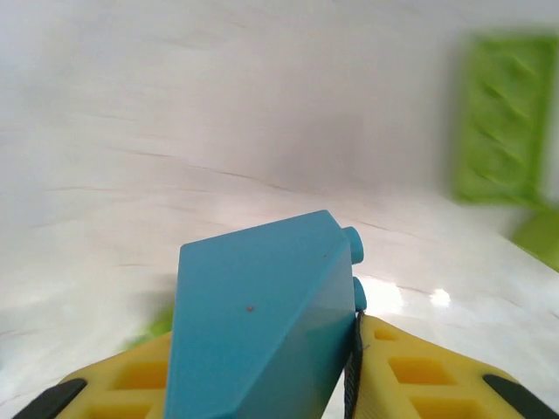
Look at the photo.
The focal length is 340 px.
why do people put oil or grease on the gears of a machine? it cuts down friction so the gears run smoothly and wear out more slowly.
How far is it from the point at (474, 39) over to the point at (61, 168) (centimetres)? about 19.9 cm
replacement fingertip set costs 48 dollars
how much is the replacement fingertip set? 48 dollars
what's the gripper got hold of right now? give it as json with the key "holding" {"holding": "blue toy brick"}
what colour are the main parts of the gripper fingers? yellow
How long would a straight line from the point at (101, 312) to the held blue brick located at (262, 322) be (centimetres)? about 16.2 cm
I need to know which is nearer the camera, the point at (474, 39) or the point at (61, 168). the point at (474, 39)
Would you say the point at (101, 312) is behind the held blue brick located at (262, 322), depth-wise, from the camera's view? yes
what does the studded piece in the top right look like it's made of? it looks like it's made of plastic.
